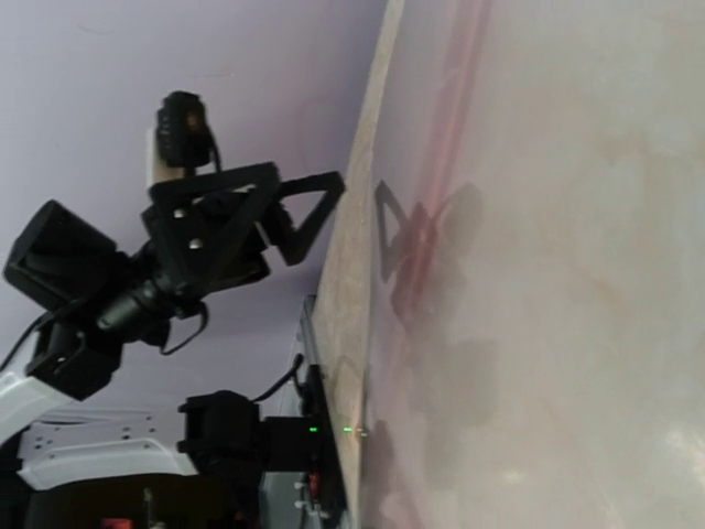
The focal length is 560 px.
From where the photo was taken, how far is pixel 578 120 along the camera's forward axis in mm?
239

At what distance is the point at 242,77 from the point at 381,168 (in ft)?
0.681

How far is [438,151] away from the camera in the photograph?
1.268ft

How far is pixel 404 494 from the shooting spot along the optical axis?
396 mm

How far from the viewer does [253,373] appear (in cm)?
84.7

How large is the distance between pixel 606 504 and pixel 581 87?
17.9cm

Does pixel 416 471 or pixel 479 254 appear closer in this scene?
pixel 479 254

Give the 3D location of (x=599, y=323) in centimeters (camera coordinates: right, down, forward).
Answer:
(10.3, 2.4, 21.8)

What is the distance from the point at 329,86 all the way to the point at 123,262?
328mm

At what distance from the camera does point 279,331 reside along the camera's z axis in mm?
805

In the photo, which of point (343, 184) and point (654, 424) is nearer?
point (654, 424)

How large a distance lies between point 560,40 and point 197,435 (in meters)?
0.489

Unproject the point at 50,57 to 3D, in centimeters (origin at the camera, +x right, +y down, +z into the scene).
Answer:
(-31.7, -22.1, 53.9)

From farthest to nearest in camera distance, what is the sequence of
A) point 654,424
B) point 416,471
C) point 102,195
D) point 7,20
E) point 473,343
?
point 102,195
point 7,20
point 416,471
point 473,343
point 654,424

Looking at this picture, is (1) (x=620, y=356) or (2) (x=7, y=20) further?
(2) (x=7, y=20)

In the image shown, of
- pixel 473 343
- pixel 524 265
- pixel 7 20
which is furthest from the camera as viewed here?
pixel 7 20

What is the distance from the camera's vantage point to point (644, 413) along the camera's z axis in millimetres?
189

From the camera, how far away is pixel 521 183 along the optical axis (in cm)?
28.3

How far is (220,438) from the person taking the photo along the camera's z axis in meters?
0.545

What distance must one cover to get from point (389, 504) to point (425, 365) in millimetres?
129

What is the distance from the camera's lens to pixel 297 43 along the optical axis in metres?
0.583

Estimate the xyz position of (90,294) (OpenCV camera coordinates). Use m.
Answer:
(-0.186, 0.022, 0.387)

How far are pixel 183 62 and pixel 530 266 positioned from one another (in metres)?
0.458
